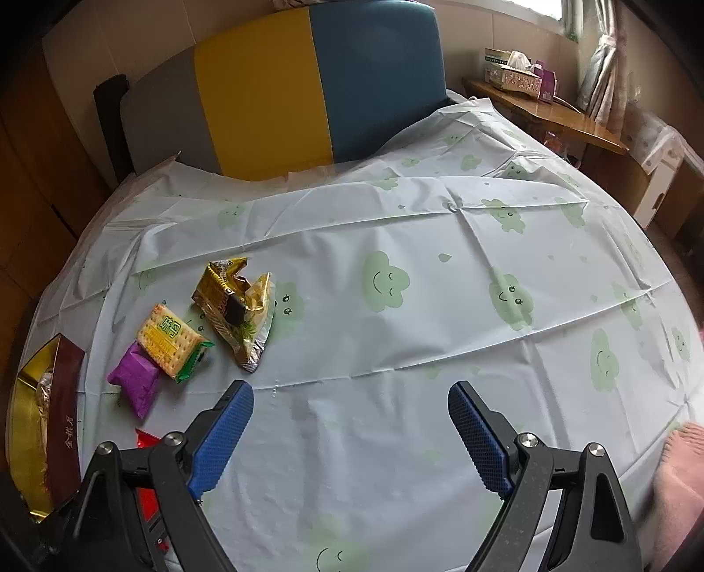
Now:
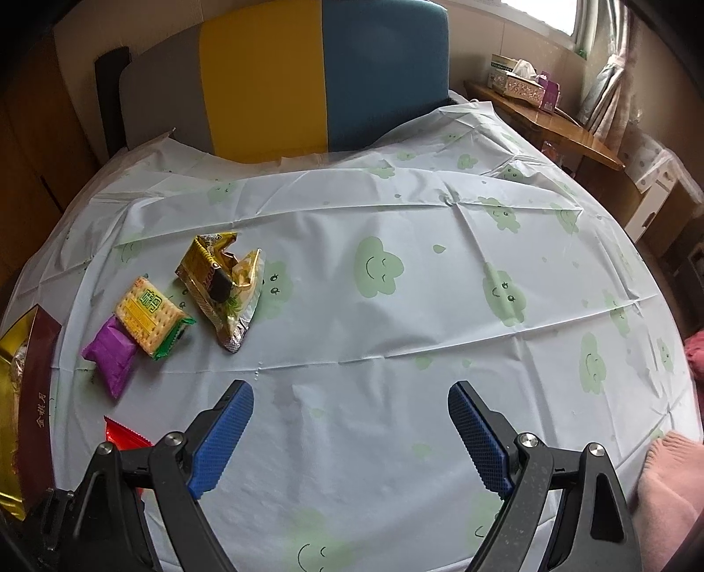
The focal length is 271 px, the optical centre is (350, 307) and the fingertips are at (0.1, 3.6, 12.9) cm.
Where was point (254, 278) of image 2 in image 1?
[266, 301]
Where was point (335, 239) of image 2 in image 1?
[342, 255]
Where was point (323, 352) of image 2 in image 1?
[335, 368]
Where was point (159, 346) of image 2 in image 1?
[181, 369]
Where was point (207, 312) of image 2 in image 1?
[225, 335]
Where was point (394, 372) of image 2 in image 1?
[404, 382]
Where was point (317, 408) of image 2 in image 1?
[331, 420]
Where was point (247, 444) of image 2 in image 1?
[267, 455]
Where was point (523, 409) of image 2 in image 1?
[534, 412]
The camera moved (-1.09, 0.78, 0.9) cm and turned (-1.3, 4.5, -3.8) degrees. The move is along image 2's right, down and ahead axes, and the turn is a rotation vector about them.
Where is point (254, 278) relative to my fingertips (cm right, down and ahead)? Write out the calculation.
Same point in image 1: (266, 301)
Lens distortion: too large to triangulate
Depth by eye: about 20.7 cm
Right of the camera: about -7.7 cm
Down from the camera: about -2.3 cm
Offset = (right, down, depth) - fingertips = (-7.7, -2.3, 20.7) - (0.1, 3.6, 12.9) = (-7.8, -5.9, 7.8) cm
Would closing now pinch that exact spot? no
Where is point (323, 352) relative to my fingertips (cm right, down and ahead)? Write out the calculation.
Same point in image 1: (335, 368)
Lens distortion: small
With the camera's turn undone = (335, 368) rotated by (1.3, -4.5, 3.8) degrees = (310, 360)
Parallax in x = 310 - 323 = -13 px
Pixels from centre = 310 - 350 = -40 px
Depth = (focal length * move right - pixels from centre * move ahead) / parallax = (271 * (-1.09) - (-40) * 0.9) / (-13) = (-295.39 - (-36)) / (-13) = -259.39 / (-13) = 20.0 cm
Right of the camera = (x - centre x) * depth / focal length = (323 - 350) * 20.0 / 271 = -2.0 cm
Down from the camera = (y - centre y) * depth / focal length = (352 - 307) * 20.0 / 271 = 3.3 cm
Offset = (right, down, depth) - fingertips = (-2.0, 3.3, 20.0) - (0.1, 3.6, 12.9) = (-2.1, -0.3, 7.1) cm
Would closing now pinch that exact spot? no
